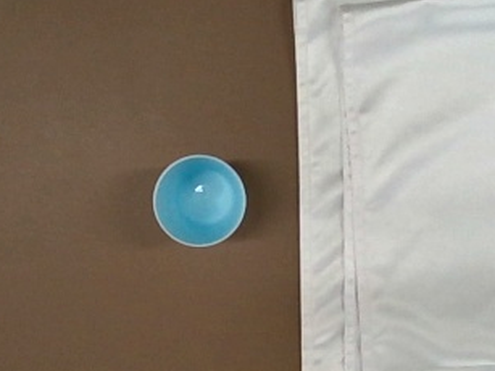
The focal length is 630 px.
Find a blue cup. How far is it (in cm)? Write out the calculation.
Pixel: (199, 199)
Opposite edges: (199, 155), (199, 245)
Size in the image = 245 - 155 = 90 px
Physical size ≈ 8.3 cm
Depth = focal length × physical size / size in the image = 630 × 8.3 / 90 = 58.1 cm
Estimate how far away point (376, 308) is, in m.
0.61
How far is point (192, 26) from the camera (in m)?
0.59
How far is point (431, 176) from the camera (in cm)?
59.7
